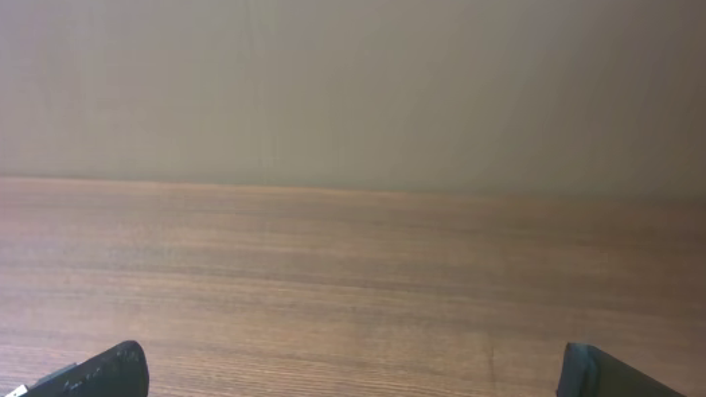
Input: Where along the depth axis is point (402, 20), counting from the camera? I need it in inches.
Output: 21.5 inches
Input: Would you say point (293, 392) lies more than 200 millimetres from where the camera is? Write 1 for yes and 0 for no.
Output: 1
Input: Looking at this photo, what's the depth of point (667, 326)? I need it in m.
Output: 0.366 metres
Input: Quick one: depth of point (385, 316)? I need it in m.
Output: 0.385 metres
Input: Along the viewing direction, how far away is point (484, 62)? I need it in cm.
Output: 55.5 centimetres
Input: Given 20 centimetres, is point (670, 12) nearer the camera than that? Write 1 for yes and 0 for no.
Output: 0
